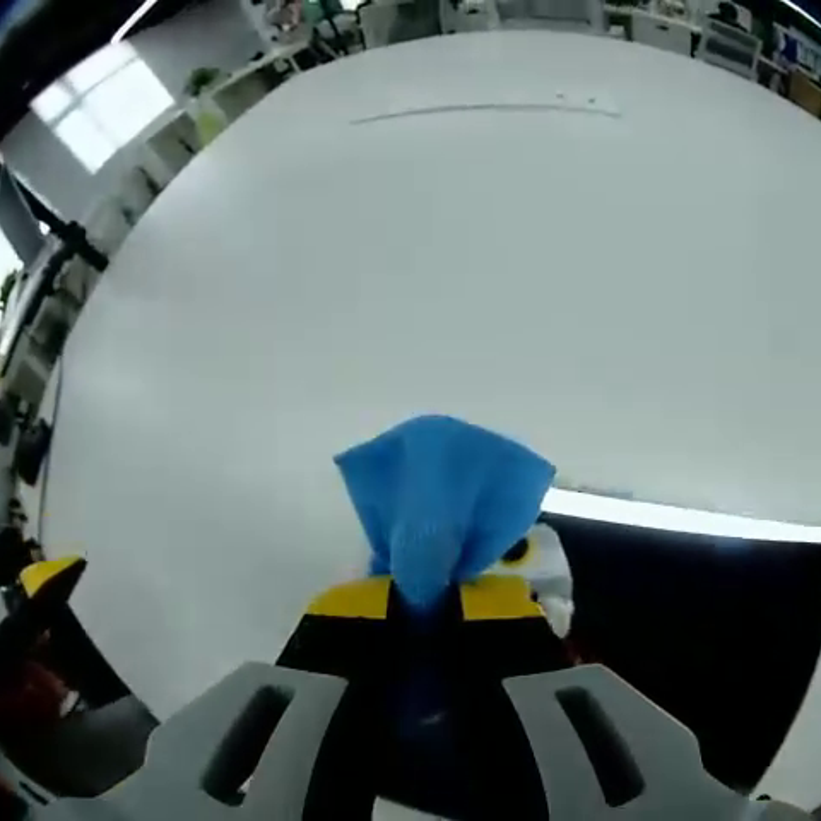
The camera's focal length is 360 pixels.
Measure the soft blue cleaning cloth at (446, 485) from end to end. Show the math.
Real size ≈ 5.7 cm
Edge pixels: (369, 543), (510, 439)
Apparent size = √((510 − 369)² + (543 − 439)²) = 175 px
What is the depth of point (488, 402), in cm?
15.4
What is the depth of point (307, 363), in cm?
19.2
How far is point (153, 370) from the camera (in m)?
0.245
